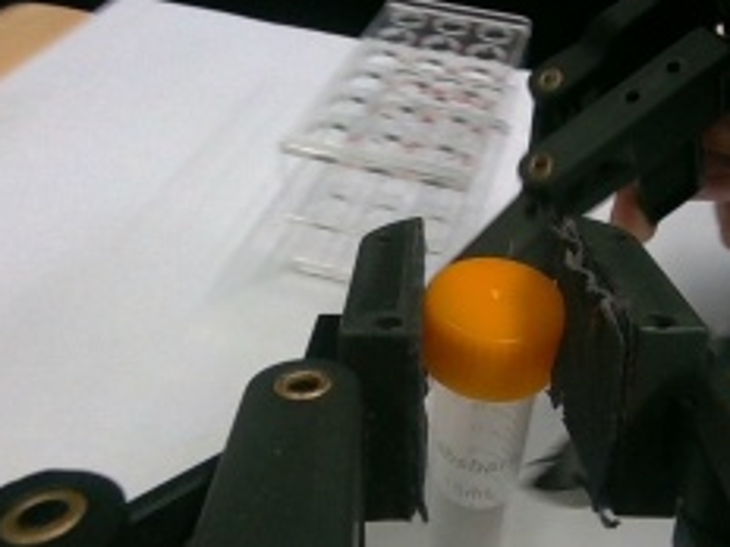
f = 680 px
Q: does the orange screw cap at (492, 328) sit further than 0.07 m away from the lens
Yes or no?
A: Yes.
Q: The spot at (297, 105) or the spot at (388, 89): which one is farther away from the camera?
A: The spot at (297, 105).
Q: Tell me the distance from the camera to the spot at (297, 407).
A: 0.070 m.
